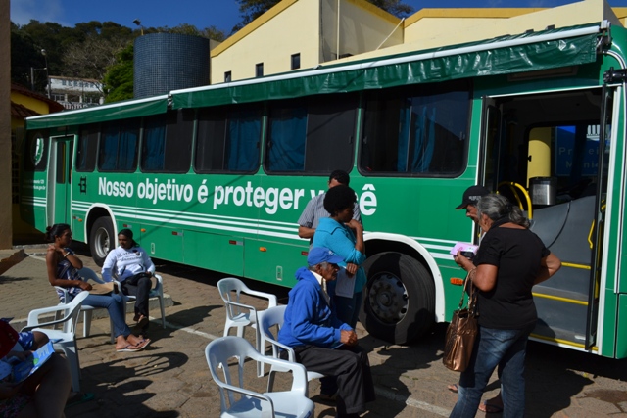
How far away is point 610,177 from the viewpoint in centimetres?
432

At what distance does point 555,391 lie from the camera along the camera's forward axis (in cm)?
452

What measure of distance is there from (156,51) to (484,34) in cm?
940

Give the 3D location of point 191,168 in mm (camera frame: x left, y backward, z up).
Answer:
(1870, -8125, 616)

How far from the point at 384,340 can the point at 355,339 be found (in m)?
2.23

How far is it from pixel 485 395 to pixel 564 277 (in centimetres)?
164

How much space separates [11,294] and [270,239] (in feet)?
12.5

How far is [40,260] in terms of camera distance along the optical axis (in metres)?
10.4

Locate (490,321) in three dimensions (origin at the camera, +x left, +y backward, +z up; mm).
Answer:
(-1054, -3158, -671)

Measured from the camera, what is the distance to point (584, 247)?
17.0ft

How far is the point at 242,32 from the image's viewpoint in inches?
831

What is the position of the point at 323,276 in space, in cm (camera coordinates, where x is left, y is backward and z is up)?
(-7, -365, -47)

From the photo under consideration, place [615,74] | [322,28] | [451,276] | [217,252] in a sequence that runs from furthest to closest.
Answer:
[322,28] → [217,252] → [451,276] → [615,74]

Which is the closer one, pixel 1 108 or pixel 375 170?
pixel 375 170

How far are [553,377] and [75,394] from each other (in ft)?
13.4

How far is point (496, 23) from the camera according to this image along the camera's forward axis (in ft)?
41.2

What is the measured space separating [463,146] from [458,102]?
0.45m

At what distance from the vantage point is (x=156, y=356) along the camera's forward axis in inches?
203

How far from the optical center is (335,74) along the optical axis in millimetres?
6008

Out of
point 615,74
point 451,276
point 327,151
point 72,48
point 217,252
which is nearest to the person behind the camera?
point 615,74

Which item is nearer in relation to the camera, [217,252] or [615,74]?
[615,74]

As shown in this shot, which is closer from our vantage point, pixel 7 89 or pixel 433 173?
pixel 433 173

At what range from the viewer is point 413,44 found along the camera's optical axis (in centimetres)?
1391
